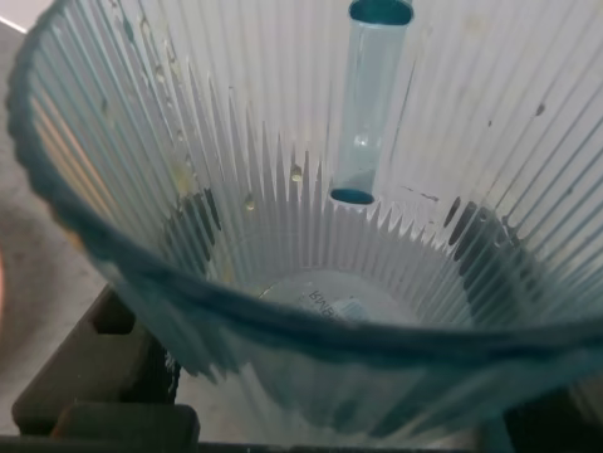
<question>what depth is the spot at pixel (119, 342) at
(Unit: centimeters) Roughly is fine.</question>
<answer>8 centimeters</answer>
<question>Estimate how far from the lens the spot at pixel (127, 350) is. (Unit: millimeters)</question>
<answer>76 millimeters</answer>
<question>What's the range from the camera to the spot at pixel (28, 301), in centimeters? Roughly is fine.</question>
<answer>25 centimeters</answer>
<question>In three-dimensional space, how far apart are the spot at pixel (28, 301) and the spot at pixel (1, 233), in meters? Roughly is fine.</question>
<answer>0.05 meters</answer>
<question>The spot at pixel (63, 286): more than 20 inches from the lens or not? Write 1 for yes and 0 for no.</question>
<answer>0</answer>
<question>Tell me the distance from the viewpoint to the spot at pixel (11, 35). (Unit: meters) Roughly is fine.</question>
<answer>0.35 meters</answer>
